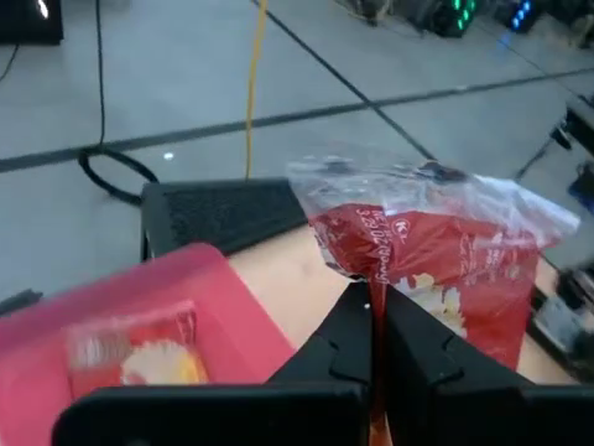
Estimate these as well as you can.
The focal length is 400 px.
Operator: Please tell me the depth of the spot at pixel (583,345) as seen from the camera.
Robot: Close to 49.6 cm.
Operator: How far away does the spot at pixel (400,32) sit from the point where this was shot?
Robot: Approximately 394.0 cm.
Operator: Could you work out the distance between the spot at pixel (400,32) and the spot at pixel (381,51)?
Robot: 71.1 cm or so.
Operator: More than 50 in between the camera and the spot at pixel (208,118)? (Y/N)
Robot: Y.
